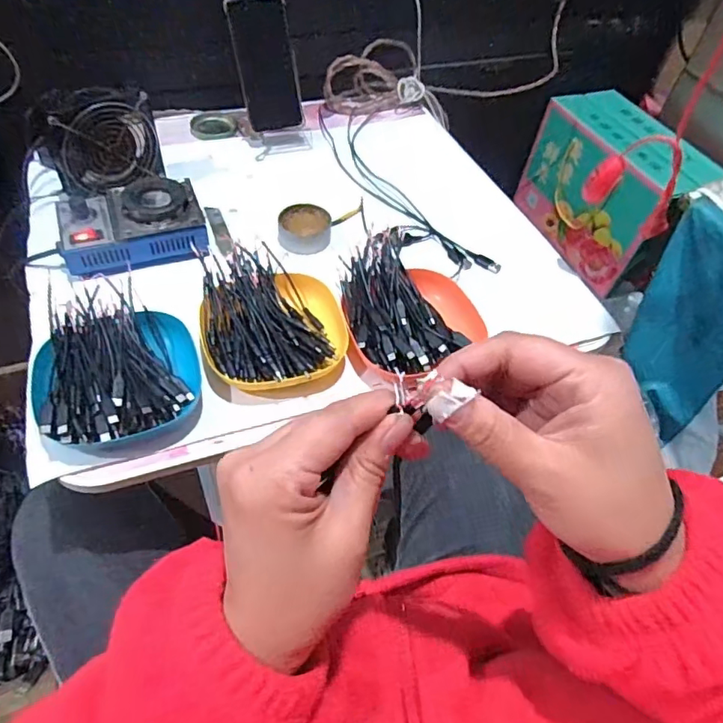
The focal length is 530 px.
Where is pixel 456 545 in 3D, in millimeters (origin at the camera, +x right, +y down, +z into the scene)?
(91, 176, 509)

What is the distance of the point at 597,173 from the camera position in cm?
56.0

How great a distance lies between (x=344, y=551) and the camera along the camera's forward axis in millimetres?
214

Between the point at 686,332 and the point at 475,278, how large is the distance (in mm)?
405

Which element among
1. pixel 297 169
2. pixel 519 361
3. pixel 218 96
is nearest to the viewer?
pixel 519 361

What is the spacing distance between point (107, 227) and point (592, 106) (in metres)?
0.895

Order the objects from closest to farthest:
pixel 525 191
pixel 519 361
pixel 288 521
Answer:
pixel 288 521, pixel 519 361, pixel 525 191

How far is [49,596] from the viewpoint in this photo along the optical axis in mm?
509

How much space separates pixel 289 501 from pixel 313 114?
0.758 meters

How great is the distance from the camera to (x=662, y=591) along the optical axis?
0.725 ft

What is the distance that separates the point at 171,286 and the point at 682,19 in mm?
1051

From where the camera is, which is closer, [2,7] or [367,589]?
[367,589]

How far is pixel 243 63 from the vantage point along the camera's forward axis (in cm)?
71.8

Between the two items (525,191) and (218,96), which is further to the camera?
(525,191)

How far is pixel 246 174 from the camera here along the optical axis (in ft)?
2.396

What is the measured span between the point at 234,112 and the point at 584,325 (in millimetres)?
586

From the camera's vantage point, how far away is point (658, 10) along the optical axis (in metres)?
0.953

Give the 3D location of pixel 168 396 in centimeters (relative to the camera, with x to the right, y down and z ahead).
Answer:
(-17.0, 3.1, 46.6)

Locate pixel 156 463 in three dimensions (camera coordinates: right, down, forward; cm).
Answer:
(-17.5, 8.7, 45.0)

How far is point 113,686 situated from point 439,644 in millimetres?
184

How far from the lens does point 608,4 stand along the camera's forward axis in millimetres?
915

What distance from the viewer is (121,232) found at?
57.2cm
